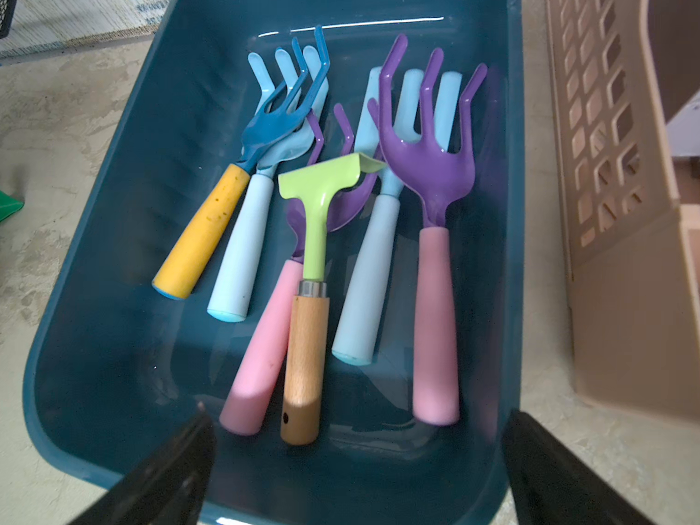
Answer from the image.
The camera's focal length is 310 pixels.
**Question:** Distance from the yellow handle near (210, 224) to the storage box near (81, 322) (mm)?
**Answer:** approximately 94 mm

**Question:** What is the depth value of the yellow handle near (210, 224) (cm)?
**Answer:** approximately 23.4 cm

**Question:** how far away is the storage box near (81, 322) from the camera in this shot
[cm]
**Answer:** approximately 18.7 cm

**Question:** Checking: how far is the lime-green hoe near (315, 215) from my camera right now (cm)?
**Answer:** approximately 19.5 cm

